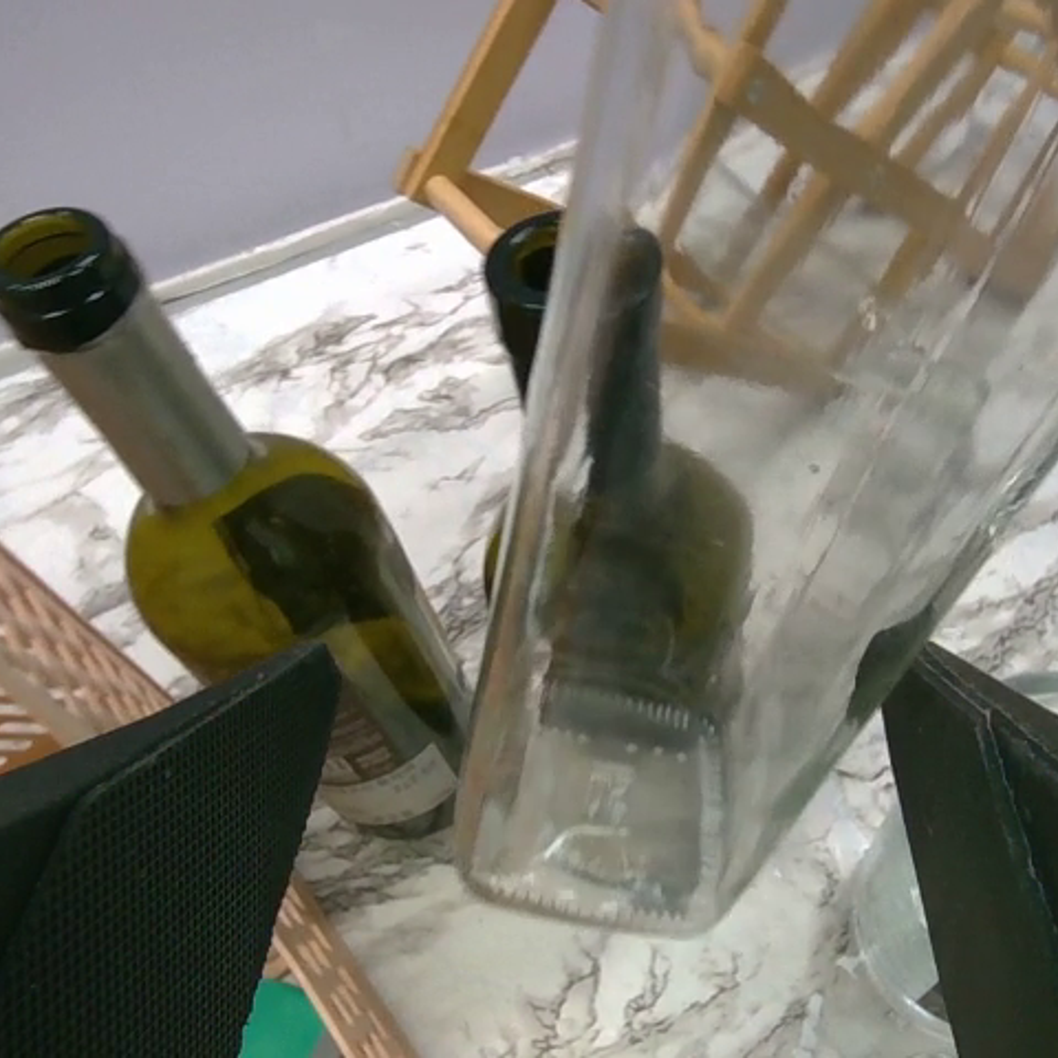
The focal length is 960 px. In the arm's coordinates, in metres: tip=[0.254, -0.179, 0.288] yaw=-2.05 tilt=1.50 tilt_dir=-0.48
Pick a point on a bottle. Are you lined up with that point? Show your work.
Bottle: at (263, 552)
Spot straight below the gripper: (670, 1002)
Gap right in the image ~ -0.099 m
Gap up in the image ~ 0.074 m
Image right, in the arm's axes = (cos(yaw), sin(yaw)) = (cos(-2.05), sin(-2.05)) = (-0.461, -0.887)
Image up, in the arm's axes = (-sin(yaw), cos(yaw)) = (0.887, -0.461)
Move = gap right * image right + gap up * image up = -0.099 * (-0.461, -0.887) + 0.074 * (0.887, -0.461) = (0.111, 0.054) m
Goal = tip + move = (0.254, -0.179) + (0.111, 0.054) = (0.365, -0.125) m
Distance to move = sqrt(0.111**2 + 0.054**2) = 0.123 m
Lined up (within 0.02 m)? 0.123 >= 0.02, so no
